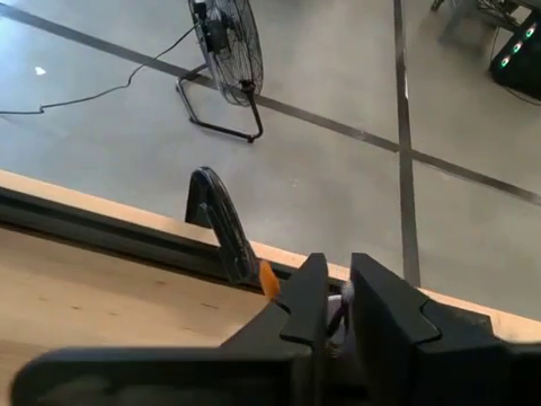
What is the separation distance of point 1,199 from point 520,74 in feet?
10.728

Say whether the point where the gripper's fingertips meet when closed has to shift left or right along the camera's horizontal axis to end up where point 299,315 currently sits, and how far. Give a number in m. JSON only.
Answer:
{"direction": "left", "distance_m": 0.017}

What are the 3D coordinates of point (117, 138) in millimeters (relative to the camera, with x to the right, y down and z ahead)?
(-569, -244, 1432)

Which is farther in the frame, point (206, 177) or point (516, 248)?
point (516, 248)

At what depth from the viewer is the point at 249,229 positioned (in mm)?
1339

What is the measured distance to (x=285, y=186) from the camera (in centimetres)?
149.8

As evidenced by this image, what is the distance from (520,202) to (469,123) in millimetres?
607

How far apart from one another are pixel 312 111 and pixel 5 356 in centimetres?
173.9

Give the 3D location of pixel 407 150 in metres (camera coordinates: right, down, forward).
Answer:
(0.719, -0.275, 1.849)

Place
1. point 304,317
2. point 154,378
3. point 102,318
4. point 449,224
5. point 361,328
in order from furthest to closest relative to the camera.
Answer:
1. point 449,224
2. point 102,318
3. point 361,328
4. point 304,317
5. point 154,378

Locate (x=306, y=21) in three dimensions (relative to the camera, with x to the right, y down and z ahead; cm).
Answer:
(23.4, -117.4, 234.6)

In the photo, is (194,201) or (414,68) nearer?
(194,201)

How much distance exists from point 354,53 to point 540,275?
1645mm

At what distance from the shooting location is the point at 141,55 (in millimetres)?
1732

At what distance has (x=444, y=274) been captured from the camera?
1437 mm

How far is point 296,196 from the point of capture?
1.482m

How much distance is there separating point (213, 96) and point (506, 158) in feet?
5.694

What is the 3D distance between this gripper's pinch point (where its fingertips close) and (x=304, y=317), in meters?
0.045

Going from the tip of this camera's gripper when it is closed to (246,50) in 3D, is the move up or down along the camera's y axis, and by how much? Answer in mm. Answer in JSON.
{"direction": "up", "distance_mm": 546}

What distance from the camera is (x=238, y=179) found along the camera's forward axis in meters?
1.458

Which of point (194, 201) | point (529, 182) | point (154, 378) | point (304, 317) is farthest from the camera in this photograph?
point (529, 182)

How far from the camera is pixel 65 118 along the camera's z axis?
1423 mm

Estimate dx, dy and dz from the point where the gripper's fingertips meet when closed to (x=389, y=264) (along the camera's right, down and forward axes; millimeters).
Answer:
(448, 224, 1292)

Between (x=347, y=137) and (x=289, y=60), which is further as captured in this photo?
(x=289, y=60)

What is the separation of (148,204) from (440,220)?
1.240 m

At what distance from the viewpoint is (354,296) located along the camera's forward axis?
91 mm

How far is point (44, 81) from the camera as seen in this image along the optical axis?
1.500 metres
